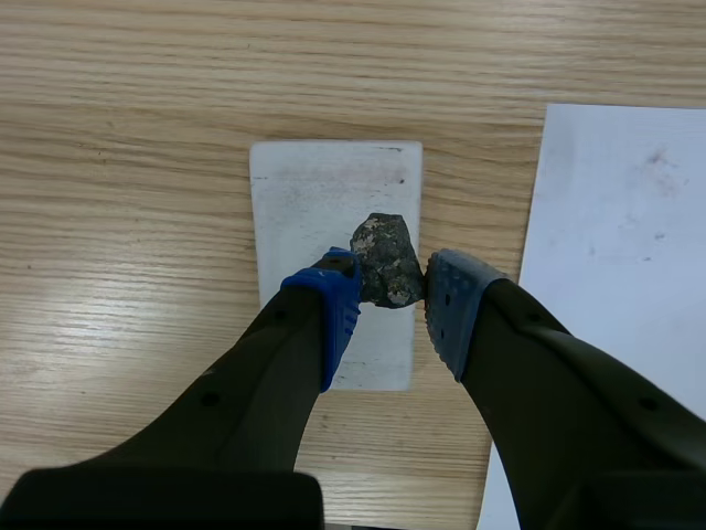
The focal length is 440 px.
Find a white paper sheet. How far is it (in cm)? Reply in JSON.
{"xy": [613, 262], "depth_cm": 16.9}
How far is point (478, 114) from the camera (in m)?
0.16
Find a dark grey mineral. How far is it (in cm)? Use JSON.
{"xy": [393, 278], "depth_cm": 14.0}
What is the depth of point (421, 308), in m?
0.18
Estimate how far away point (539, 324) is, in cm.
9.9
